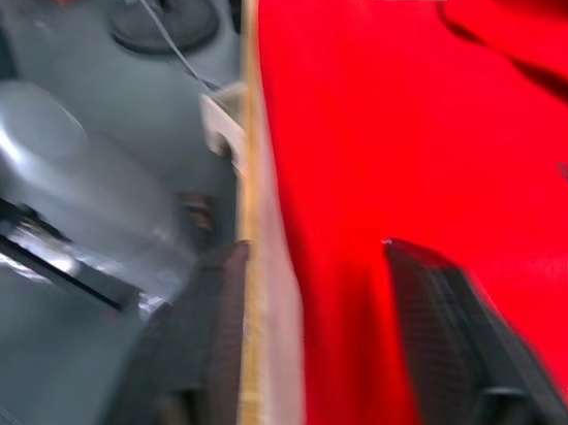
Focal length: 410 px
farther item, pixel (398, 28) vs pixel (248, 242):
Pixel (398, 28).
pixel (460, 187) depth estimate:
12.2 cm.
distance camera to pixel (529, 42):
16.0 cm.
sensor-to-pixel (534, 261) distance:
10.7 cm.
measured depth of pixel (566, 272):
10.6 cm.
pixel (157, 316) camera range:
7.2 cm.
